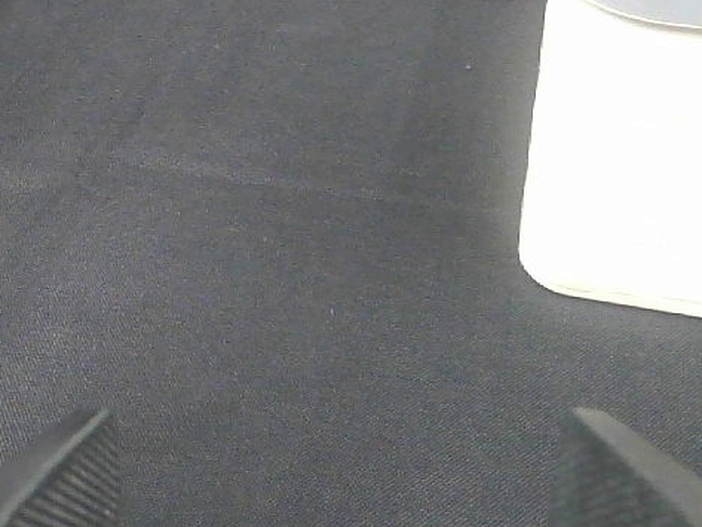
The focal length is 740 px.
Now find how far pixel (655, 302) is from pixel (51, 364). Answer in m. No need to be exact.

0.34 metres.

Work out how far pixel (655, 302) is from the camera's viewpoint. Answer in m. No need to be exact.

0.43 metres.

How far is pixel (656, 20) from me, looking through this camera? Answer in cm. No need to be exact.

29 centimetres.

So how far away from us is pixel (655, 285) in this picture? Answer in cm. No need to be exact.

41 centimetres.

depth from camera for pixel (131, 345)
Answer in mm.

427 millimetres.

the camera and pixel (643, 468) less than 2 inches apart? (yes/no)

No.

